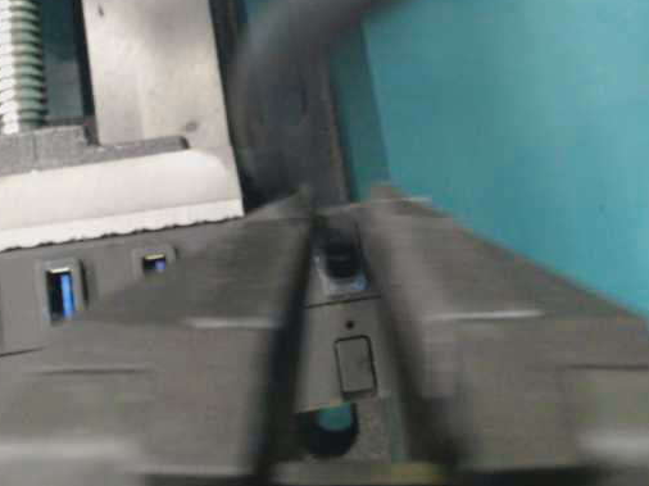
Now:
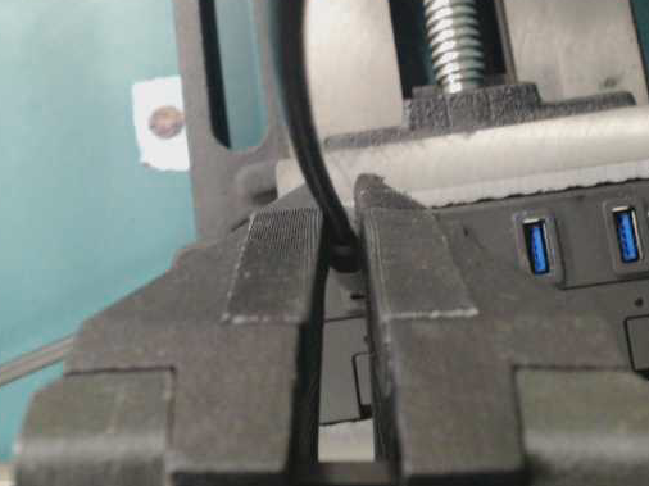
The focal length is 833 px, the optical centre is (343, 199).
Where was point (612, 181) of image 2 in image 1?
[149, 228]
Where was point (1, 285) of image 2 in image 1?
out of view
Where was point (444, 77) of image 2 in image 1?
[0, 117]
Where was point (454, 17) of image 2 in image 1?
[15, 55]
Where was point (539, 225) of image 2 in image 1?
[68, 275]
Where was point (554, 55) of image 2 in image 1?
[137, 97]
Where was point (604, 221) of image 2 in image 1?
[133, 270]
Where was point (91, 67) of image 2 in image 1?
out of view
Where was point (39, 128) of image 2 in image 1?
out of view
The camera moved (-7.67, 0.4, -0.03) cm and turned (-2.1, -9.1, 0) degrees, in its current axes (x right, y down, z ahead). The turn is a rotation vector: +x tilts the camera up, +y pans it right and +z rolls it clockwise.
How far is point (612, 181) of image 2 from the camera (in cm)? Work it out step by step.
Same point in image 1: (149, 228)
Lens distortion: small
Corrected for the turn = (149, 228) rotated by (2.1, 9.1, 0) degrees = (285, 197)
Shift in x = 285 - 612 = -327 px
Pixels from centre = 285 - 343 = -58 px
Depth = (focal length * move right - pixels from centre * move ahead) / shift = (833 * (-7.67) - (-58) * (-0.03)) / (-327) = (-6389.11 - 1.74) / (-327) = -6390.85 / (-327) = 19.5 cm
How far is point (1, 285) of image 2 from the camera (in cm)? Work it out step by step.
Same point in image 1: out of view, so can't triangulate
Depth ≈ 25.8 cm
